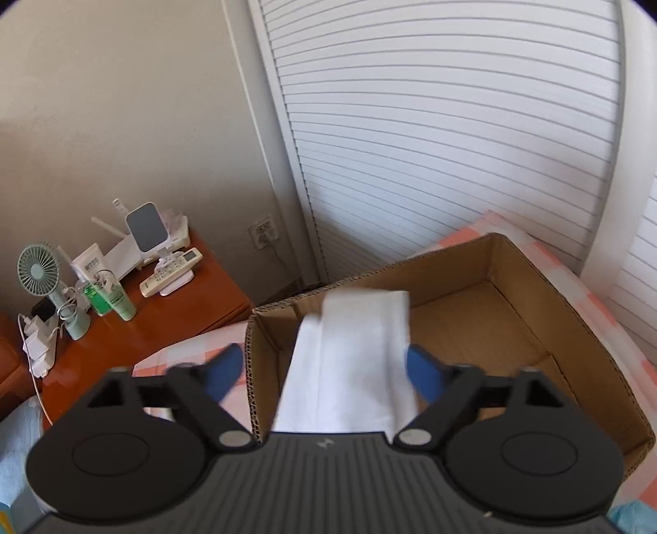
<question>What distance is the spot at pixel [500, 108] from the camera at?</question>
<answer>Approximately 0.308 metres.</answer>
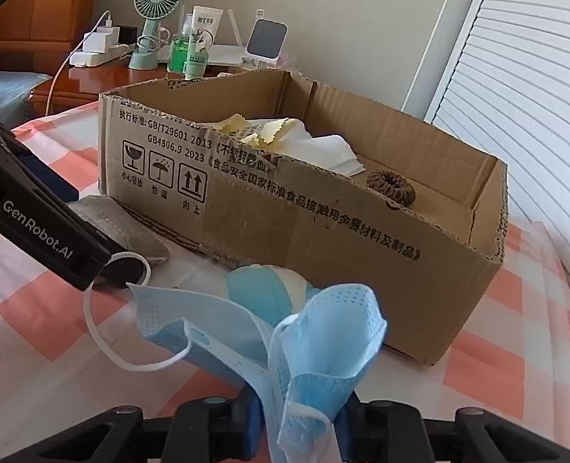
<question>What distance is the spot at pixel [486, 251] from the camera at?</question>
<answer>Approximately 0.213 metres.</answer>
